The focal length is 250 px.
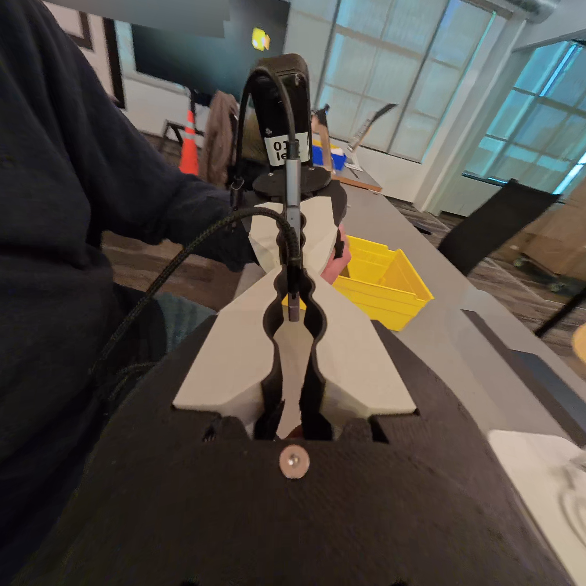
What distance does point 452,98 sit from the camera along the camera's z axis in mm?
4186

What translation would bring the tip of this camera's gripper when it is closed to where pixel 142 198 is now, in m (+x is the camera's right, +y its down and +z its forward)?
(-0.213, -0.119, 0.196)

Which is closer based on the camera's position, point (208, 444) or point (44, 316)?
point (208, 444)

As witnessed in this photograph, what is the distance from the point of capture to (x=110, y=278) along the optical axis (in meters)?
0.316

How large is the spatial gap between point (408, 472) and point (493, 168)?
6400 mm

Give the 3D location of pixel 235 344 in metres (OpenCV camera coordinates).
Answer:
(-0.019, 0.017, 0.082)

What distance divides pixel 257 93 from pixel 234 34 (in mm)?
3731

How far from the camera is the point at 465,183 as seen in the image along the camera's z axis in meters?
4.786

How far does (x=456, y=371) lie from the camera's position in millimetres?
457

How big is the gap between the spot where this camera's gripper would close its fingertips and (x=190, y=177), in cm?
33.6

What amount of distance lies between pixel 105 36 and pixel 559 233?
429.1 cm

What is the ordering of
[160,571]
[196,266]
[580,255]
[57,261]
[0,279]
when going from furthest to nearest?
[580,255], [196,266], [57,261], [0,279], [160,571]

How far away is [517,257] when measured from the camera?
3.490 metres

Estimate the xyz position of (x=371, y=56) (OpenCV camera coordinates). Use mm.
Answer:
(1242, -3751, 3902)

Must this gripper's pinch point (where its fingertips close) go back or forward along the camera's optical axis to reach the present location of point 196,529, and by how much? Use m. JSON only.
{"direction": "back", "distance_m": 0.111}

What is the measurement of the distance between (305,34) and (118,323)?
525.7 cm

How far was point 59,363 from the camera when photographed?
221 mm

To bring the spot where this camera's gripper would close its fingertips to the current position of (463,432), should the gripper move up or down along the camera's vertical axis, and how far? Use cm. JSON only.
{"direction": "down", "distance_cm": 4.8}

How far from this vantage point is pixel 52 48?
0.236 m

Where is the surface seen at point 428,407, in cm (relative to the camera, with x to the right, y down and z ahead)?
(3.5, 3.0, 6.4)

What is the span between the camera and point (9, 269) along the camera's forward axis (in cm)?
20.3

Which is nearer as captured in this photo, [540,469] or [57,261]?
[57,261]

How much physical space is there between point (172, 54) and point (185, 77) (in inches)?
8.43

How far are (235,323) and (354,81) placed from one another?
17.819ft

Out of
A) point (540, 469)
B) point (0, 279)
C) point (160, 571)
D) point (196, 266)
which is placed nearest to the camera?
point (160, 571)

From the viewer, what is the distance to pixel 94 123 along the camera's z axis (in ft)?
0.947

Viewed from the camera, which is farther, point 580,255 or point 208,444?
point 580,255
